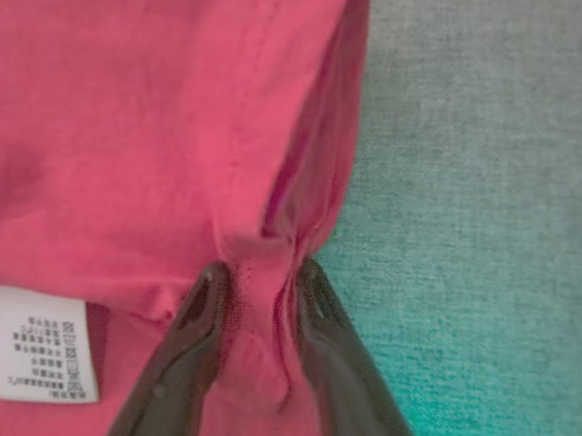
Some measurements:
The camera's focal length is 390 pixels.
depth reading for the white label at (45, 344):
8.7 cm
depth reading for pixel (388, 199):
10.0 cm
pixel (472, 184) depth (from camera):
10.1 cm
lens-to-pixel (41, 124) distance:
9.5 cm
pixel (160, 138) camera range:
9.6 cm
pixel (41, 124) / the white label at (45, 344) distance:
5.5 cm
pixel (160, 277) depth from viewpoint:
9.0 cm
